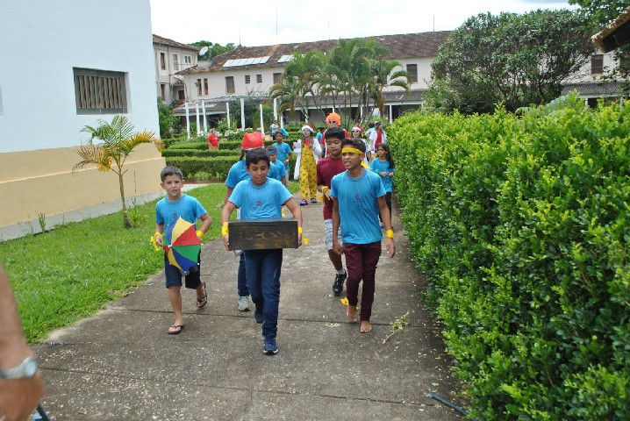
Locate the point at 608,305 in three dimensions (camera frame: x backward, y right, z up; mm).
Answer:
(-2189, 1107, -359)

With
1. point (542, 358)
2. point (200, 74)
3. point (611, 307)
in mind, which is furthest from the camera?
point (200, 74)

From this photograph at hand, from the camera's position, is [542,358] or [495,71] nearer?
[542,358]

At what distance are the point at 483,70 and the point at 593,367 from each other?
21.0 meters

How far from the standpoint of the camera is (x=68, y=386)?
4.30 meters

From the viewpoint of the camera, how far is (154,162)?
15.2 m

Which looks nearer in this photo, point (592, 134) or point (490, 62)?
point (592, 134)

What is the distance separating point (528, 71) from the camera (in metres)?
20.4

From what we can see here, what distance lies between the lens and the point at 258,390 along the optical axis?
4.13 metres

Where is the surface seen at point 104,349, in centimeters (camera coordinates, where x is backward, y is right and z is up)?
(-496, -180, -119)

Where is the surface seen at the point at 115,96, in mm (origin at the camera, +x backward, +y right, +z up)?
(-13719, -4717, 2685)

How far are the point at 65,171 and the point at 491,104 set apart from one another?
15.3m

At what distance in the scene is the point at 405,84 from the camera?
32.8 meters

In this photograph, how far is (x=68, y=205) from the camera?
476 inches

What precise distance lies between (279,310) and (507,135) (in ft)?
9.90

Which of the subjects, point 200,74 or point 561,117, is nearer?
point 561,117

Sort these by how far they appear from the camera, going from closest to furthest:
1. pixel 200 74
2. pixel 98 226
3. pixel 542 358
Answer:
1. pixel 542 358
2. pixel 98 226
3. pixel 200 74

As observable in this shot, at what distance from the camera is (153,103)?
1499 centimetres

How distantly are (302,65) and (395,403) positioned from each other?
29.9 metres

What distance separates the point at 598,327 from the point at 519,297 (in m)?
0.72

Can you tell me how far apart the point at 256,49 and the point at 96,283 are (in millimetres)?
53180

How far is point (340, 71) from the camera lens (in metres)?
29.9

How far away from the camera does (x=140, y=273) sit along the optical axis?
7.26 metres
